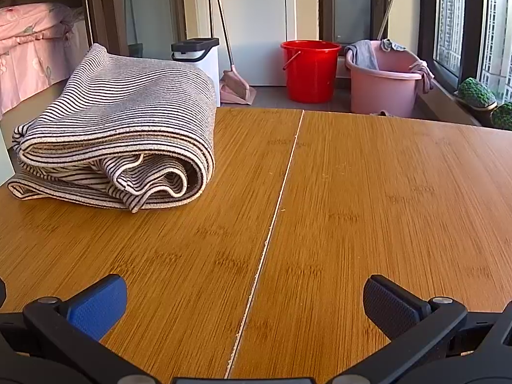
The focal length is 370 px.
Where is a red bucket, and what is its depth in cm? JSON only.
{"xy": [311, 60], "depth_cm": 184.4}
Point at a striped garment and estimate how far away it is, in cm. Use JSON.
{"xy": [127, 134], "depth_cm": 24.1}
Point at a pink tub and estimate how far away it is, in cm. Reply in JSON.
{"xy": [390, 89], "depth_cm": 156.7}
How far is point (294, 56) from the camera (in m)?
1.87
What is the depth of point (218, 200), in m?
0.26
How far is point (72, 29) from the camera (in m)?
1.79
